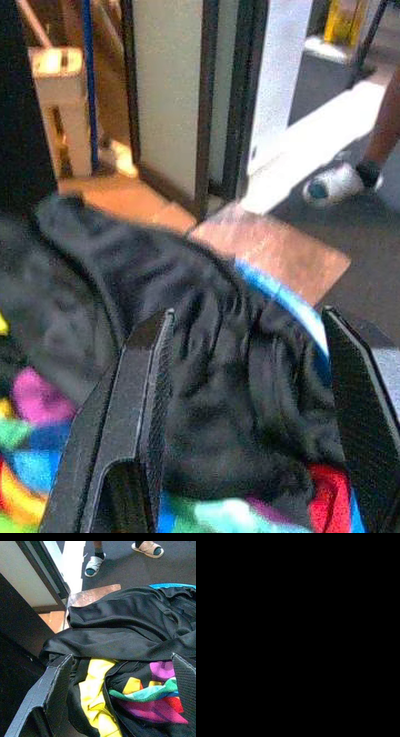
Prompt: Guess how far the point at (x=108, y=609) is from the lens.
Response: 25 cm

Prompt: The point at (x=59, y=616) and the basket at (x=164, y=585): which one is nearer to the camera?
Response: the basket at (x=164, y=585)

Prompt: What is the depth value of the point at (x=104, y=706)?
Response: 20 cm

